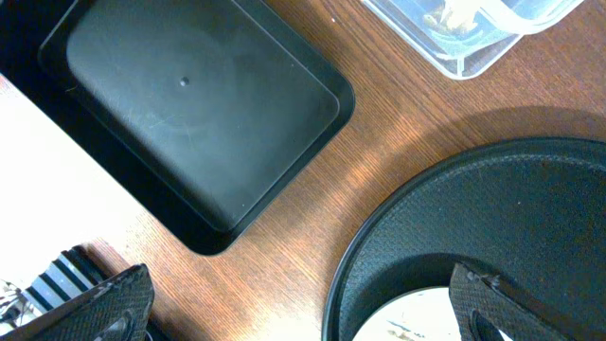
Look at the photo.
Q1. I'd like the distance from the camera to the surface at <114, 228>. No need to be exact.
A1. 30 centimetres

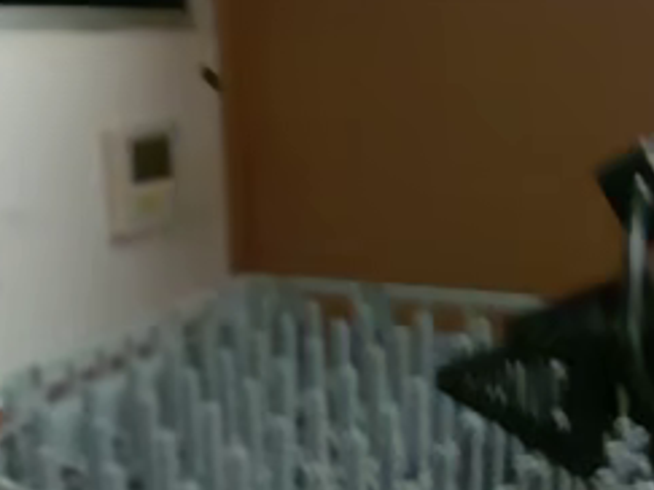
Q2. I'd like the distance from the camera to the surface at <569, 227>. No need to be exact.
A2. 97 centimetres

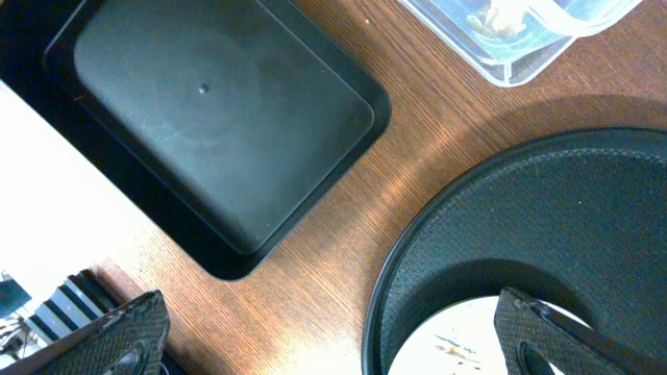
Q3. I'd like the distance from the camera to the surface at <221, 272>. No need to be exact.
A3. 26 centimetres

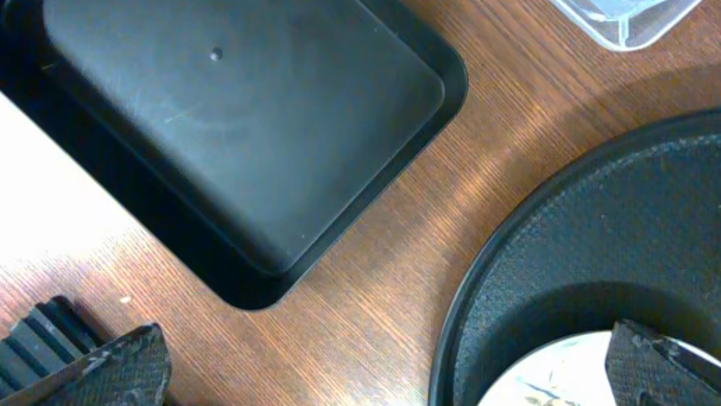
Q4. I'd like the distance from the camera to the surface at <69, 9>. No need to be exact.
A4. 29 centimetres

